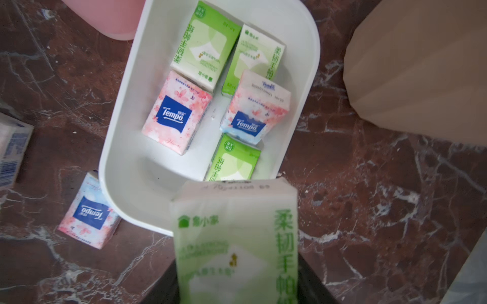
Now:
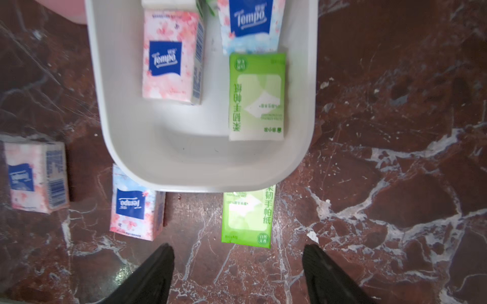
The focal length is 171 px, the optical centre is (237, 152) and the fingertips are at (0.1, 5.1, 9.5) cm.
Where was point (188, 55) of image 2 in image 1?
[193, 122]
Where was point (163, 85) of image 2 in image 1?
[164, 134]
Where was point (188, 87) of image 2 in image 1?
[184, 144]
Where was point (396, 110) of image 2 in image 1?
[313, 207]
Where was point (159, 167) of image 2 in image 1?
[135, 196]
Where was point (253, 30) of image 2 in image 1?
[245, 131]
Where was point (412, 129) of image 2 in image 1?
[317, 223]
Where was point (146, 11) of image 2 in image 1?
[172, 72]
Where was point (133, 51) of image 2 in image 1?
[147, 93]
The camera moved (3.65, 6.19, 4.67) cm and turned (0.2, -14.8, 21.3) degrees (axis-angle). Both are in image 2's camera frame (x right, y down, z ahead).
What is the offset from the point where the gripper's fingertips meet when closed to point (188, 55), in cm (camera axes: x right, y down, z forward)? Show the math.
Same point in image 1: (193, 122)
Lens distortion: small
Without the rotation = (193, 122) rotated by (-0.2, 14.8, -21.3) degrees = (230, 133)
Disparity in y = 133 − 55 = 78 px
Pixels from centre = 133 − 152 = -19 px
Depth = (focal length × move down − pixels from centre × move ahead) ÷ disparity = (171 × 6.19 − (-19) × 4.67) ÷ 78 = (1058.49 − (-88.73)) ÷ 78 = 1147.22 ÷ 78 = 14.7 cm
Right of the camera ≈ -4.2 cm
Down from the camera ≈ -7.8 cm
From the fingertips = (right, down, depth) − fingertips = (-4.2, -7.8, 14.7) − (0.1, 5.1, 9.5) = (-4.3, -12.9, 5.2) cm
Is that point where the fingertips would close? no
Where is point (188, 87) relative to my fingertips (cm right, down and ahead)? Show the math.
Same point in image 1: (184, 144)
Lens distortion: small
Without the rotation = (184, 144) rotated by (-0.2, 14.8, -21.3) degrees = (230, 156)
Disparity in y = 156 − 87 = 69 px
Pixels from centre = 156 − 152 = 4 px
Depth = (focal length × move down − pixels from centre × move ahead) ÷ disparity = (171 × 6.19 − 4 × 4.67) ÷ 69 = (1058.49 − 18.68) ÷ 69 = 1039.81 ÷ 69 = 15.1 cm
Right of the camera ≈ -4.4 cm
Down from the camera ≈ -5.4 cm
From the fingertips = (right, down, depth) − fingertips = (-4.4, -5.4, 15.1) − (0.1, 5.1, 9.5) = (-4.5, -10.5, 5.6) cm
Is that point where the fingertips would close? no
